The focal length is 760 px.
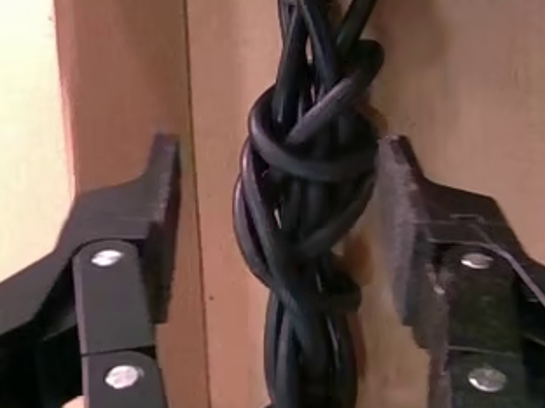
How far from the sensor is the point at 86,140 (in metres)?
0.251

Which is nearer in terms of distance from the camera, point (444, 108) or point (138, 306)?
point (138, 306)

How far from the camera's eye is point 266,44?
0.808 ft

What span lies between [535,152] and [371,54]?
0.050 metres

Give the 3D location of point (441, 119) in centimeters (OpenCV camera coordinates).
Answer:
(4.7, -2.4, 21.5)

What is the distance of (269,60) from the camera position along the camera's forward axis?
247 millimetres

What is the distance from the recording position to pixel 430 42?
0.213m

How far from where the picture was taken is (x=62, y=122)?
0.816ft

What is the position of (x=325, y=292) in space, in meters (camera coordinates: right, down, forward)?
(0.015, 0.026, 0.228)

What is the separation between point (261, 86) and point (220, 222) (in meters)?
0.052

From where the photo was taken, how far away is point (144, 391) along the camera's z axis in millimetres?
94

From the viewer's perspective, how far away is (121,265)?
11.8cm

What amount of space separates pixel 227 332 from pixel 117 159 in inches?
2.94

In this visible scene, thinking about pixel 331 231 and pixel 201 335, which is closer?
pixel 331 231

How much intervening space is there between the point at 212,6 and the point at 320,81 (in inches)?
2.80

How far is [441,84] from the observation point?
213mm

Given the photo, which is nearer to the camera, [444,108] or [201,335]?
[444,108]

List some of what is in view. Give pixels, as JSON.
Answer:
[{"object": "power cord", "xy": [306, 178]}]
